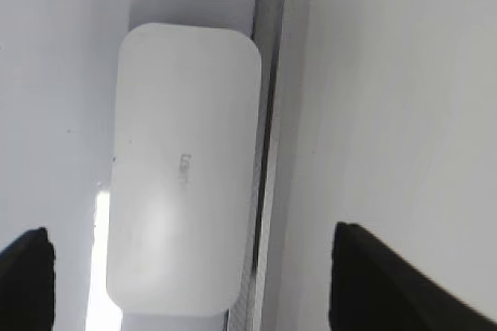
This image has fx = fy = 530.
Quick one: fingertip distance to the rail in centimeters? A rough figure will do. Tell me briefly. Estimated at 14cm.
